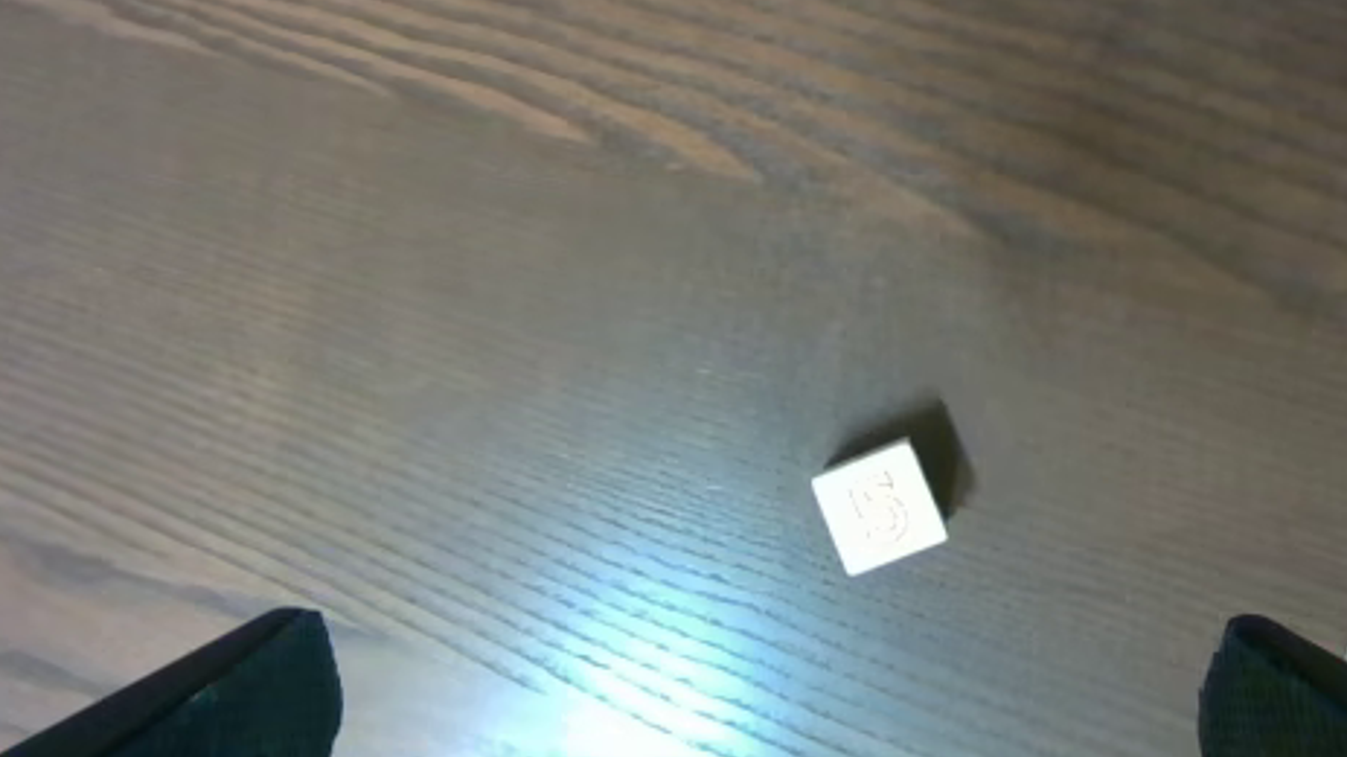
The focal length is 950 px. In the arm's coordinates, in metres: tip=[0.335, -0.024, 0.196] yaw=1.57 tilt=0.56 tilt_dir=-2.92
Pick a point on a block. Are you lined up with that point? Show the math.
Block: pixel (880, 505)
Going straight down, the gripper lands at: (845, 502)
Error right in the image ≈ 0.009 m
Error up in the image ≈ -0.001 m
Image right, in the arm's axes = (cos(yaw), sin(yaw)) = (cos(1.57), sin(1.57)) = (0.001, 1.000)
Image up, in the arm's axes = (-sin(yaw), cos(yaw)) = (-1.000, 0.001)
Move = error right × image right + error up × image up = 0.009 × (0.001, 1.000) + (-0.001) × (-1.000, 0.001) = (0.001, 0.009) m
New position = tip + move = (0.335, -0.024) + (0.001, 0.009) = (0.336, -0.015) m
Distance to move = √(0.001² + 0.009²) = 0.009 m
Lined up (within 0.02 m)? 0.009 < 0.02, so yes
